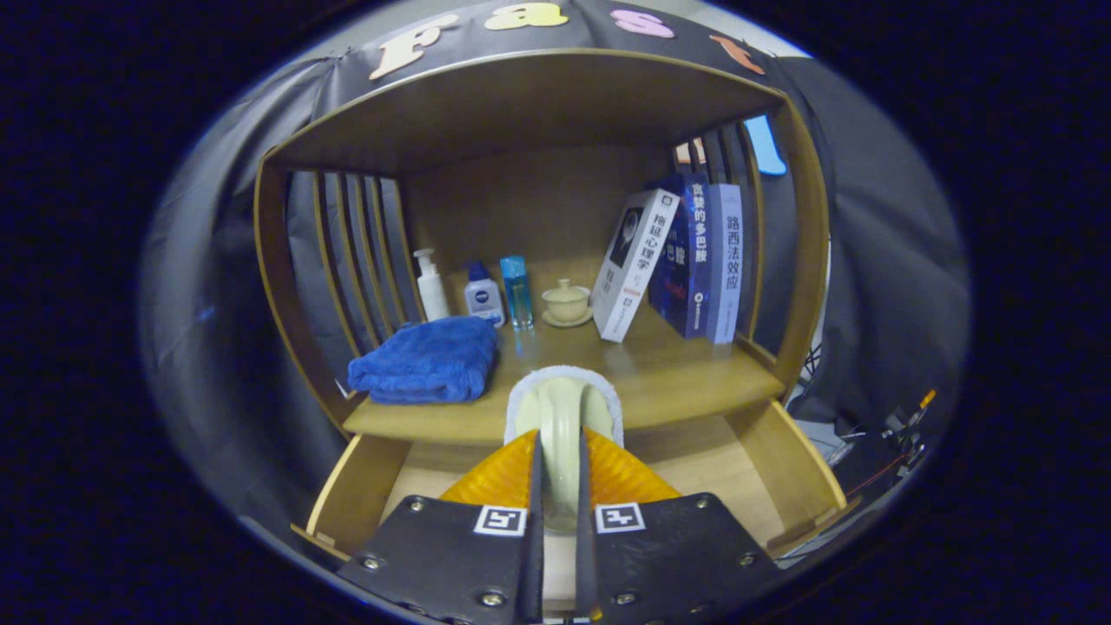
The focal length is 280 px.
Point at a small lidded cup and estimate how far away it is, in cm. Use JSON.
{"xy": [566, 302], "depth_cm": 44.1}
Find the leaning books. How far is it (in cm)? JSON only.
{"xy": [677, 260], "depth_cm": 38.4}
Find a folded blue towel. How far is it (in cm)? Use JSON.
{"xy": [425, 360], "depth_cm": 28.9}
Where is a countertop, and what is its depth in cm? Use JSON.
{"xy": [686, 373], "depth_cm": 31.6}
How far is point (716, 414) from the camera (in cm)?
25.1
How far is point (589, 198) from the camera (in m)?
0.477
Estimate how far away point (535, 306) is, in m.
0.552
